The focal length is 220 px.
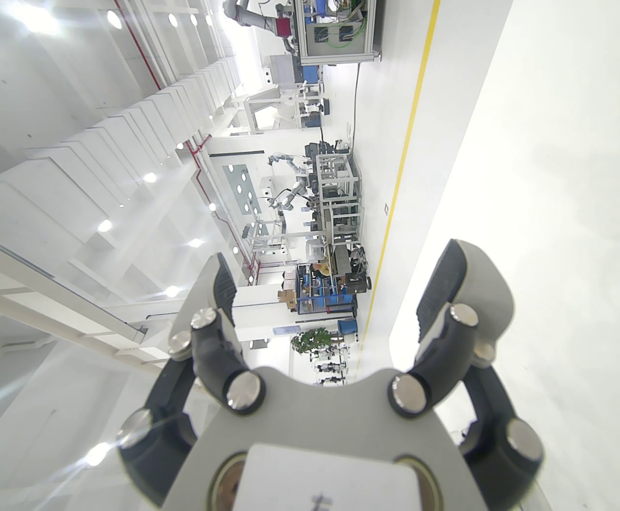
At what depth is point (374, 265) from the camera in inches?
148.13

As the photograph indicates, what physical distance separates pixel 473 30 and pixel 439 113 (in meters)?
0.43

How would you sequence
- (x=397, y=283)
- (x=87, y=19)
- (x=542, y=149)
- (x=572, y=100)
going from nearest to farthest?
(x=572, y=100) < (x=542, y=149) < (x=397, y=283) < (x=87, y=19)

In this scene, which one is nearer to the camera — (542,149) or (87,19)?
(542,149)

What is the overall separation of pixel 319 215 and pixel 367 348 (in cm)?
305.7

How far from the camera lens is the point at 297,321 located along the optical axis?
5.88m

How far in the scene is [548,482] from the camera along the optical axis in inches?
8.79

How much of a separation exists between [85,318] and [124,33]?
16.951 feet

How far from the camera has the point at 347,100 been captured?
417.6 cm

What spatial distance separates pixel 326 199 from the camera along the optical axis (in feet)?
13.63

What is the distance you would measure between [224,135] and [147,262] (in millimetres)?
3960

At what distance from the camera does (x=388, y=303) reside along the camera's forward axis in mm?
3112

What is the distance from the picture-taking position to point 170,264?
4856 mm

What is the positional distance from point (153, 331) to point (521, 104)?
6472mm

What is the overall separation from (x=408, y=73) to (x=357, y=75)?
2009 mm

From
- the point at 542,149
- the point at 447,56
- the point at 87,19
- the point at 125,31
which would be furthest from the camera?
the point at 125,31

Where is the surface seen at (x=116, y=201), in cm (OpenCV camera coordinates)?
(-307.2, -54.8, 312.7)

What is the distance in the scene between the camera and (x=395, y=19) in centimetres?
200.0

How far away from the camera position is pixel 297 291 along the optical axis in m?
5.74

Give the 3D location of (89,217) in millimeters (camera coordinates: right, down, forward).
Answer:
(-3086, -275, 2784)

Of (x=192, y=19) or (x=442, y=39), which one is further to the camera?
(x=192, y=19)

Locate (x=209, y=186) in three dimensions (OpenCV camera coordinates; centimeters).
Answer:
(-334.3, -150.2, 605.5)

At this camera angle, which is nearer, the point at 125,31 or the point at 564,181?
the point at 564,181
